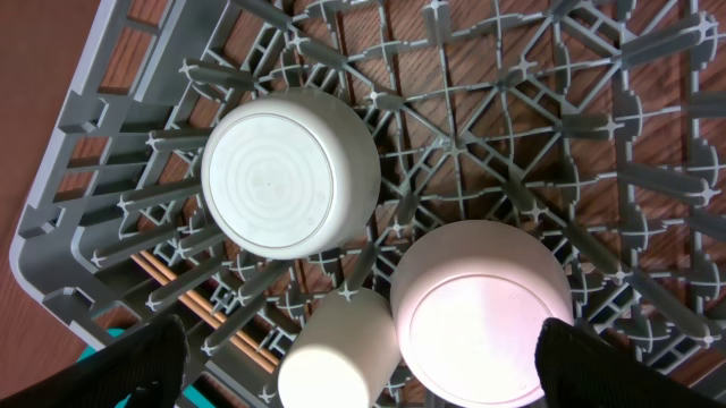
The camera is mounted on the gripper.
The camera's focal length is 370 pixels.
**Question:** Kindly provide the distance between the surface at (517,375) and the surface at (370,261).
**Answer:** 120 mm

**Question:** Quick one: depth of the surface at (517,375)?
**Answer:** 206 mm

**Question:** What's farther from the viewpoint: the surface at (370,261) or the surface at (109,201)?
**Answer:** The surface at (109,201)

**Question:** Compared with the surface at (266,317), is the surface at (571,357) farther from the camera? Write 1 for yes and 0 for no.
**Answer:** 0

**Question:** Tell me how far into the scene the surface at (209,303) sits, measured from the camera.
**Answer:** 346 mm

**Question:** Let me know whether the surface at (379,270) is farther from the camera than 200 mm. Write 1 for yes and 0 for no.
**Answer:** 1

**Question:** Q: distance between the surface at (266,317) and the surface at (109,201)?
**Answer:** 176 mm

